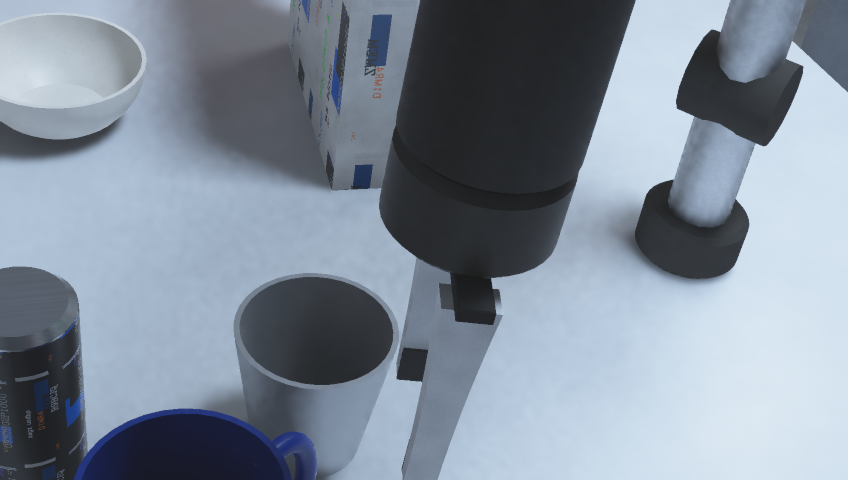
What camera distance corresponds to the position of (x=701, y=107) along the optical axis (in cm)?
77.6

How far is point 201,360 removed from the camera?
0.73 m

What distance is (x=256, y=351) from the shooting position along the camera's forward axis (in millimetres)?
675

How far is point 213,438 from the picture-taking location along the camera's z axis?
0.56 m

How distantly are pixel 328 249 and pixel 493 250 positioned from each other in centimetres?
40.5

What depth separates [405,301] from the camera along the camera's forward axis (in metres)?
0.79

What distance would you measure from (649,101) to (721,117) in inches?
9.10

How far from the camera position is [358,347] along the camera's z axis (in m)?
0.69

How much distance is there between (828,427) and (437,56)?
46.3 centimetres

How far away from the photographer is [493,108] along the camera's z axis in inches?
15.26

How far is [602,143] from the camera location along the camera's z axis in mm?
948

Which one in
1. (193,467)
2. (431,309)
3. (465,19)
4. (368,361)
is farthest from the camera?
(368,361)

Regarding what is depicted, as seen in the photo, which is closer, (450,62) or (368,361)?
(450,62)

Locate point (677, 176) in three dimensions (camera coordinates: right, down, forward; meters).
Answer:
(0.163, -0.041, 0.827)

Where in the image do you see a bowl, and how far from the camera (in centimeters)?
(67, 74), 91.1 centimeters

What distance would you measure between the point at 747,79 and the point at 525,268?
37.2 centimetres

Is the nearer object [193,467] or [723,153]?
[193,467]

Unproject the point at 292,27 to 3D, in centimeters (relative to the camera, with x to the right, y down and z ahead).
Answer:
(-9.9, -16.1, 97.2)
